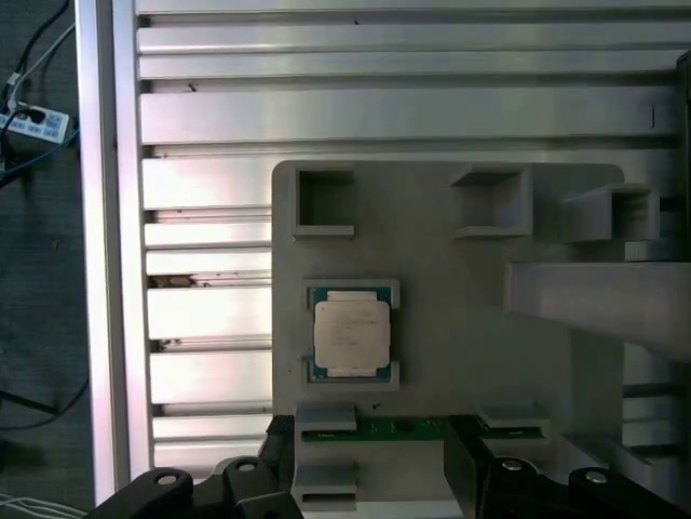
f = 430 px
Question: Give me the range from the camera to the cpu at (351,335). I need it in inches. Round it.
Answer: 10 inches

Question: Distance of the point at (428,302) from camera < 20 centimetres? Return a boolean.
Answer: false

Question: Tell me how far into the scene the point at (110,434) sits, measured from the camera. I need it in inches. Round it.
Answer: 10 inches

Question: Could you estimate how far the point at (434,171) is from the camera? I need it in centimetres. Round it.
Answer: 26 centimetres

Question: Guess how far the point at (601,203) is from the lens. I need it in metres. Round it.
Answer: 0.23 metres

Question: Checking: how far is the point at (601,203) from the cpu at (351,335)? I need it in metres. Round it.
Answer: 0.15 metres

